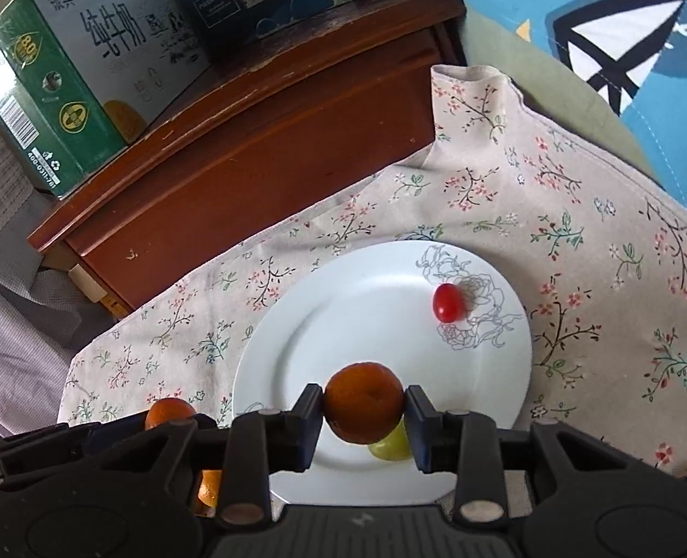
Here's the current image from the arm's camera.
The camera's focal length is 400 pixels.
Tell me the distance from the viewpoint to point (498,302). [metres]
Looks like 0.242 metres.
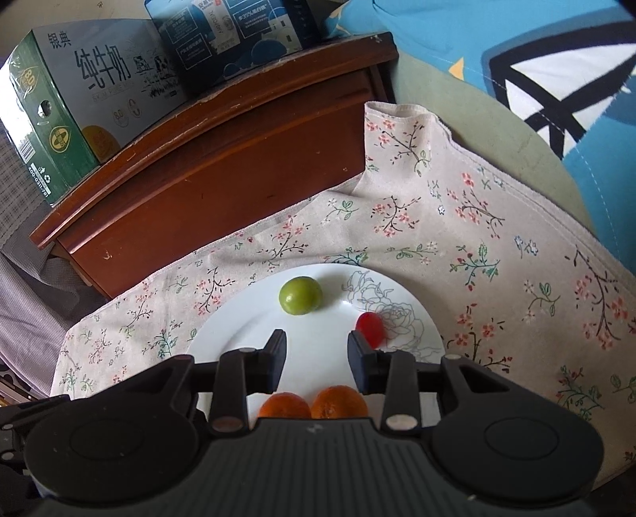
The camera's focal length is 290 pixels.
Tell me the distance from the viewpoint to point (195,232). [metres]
Looks like 0.331 metres.
